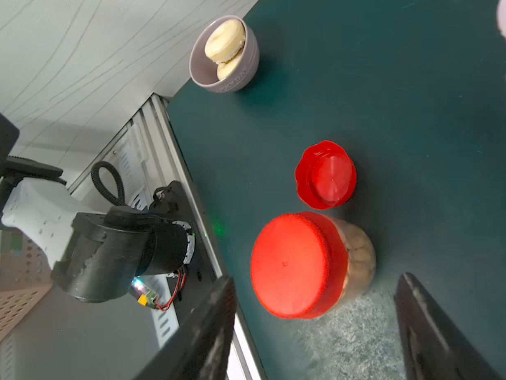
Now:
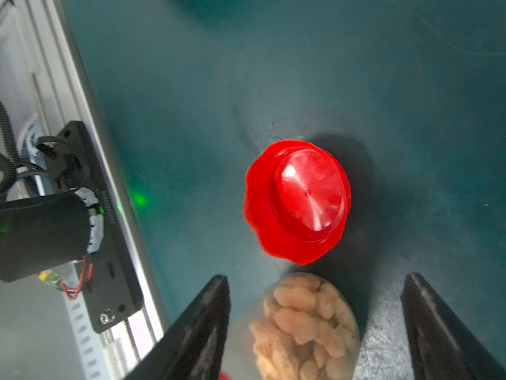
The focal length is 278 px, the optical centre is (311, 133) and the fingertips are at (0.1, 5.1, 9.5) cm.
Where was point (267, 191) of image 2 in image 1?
[308, 180]
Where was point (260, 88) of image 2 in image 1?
[298, 130]
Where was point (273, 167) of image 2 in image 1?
[310, 166]
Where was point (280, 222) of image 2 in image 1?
[316, 197]
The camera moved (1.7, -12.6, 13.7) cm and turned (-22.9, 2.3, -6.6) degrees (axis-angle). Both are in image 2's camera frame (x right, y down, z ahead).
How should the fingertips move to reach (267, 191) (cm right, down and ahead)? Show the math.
In image 1: (308, 180)
Lens distortion: small
With the camera's turn undone = (308, 180) rotated by (22.9, -2.3, 6.6) degrees = (298, 66)
Parallax in y = 66 - 191 = -125 px
Pixels from centre = 66 - 133 = -67 px
Depth = (focal length * move down - pixels from centre * move ahead) / parallax = (278 * (-12.6) - (-67) * 13.7) / (-125) = (-3502.8 - (-917.9)) / (-125) = -2584.9 / (-125) = 20.7 cm
Right of the camera ~ -3.3 cm
Down from the camera ~ 4.0 cm
From the fingertips = (right, down, depth) - fingertips = (-3.3, 4.0, 20.7) - (0.1, 5.1, 9.5) = (-3.4, -1.1, 11.2) cm
Would the fingertips close on that exact spot? no
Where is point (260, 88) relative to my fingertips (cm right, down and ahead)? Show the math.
In image 1: (298, 130)
Lens distortion: small
With the camera's turn undone = (298, 130) rotated by (22.9, -2.3, 6.6) degrees = (292, 10)
Parallax in y = 10 - 88 = -78 px
Pixels from centre = 10 - 133 = -123 px
Depth = (focal length * move down - pixels from centre * move ahead) / parallax = (278 * (-12.6) - (-123) * 13.7) / (-78) = (-3502.8 - (-1685.1)) / (-78) = -1817.7 / (-78) = 23.3 cm
Right of the camera ~ -4.3 cm
Down from the camera ~ -3.6 cm
From the fingertips = (right, down, depth) - fingertips = (-4.3, -3.6, 23.3) - (0.1, 5.1, 9.5) = (-4.4, -8.7, 13.8) cm
Would the fingertips close on that exact spot? no
